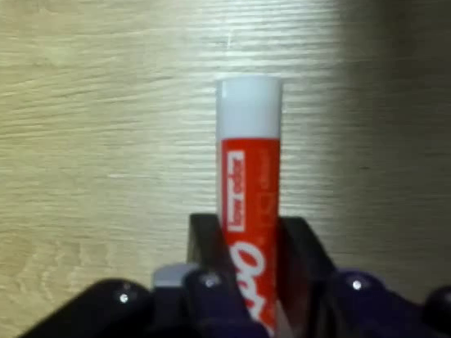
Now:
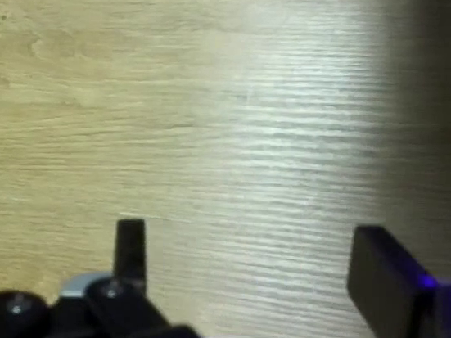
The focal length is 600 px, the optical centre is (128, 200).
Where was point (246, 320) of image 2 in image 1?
hidden
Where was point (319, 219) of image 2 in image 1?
[313, 164]
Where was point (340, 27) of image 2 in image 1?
out of view
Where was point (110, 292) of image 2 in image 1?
on the gripper
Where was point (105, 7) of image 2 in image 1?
out of view
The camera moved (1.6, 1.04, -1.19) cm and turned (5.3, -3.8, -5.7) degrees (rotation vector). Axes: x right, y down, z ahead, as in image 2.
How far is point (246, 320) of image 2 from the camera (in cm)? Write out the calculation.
Match in image 1: hidden, so can't triangulate
Depth by eye: about 30.8 cm
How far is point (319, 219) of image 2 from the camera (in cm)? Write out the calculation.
Match in image 1: (313, 164)
Lens distortion: small
With the camera's turn undone = (313, 164) rotated by (-5.3, 3.8, 5.7) degrees = (358, 240)
Disparity in x = 358 - 319 = 39 px
Pixels from centre = 358 - 128 = 230 px
Depth = (focal length * move right - pixels from centre * move ahead) / disparity = (600 * 1.6 - 230 * (-1.19)) / 39 = (960 - (-273.7)) / 39 = 1233.7 / 39 = 31.6 cm
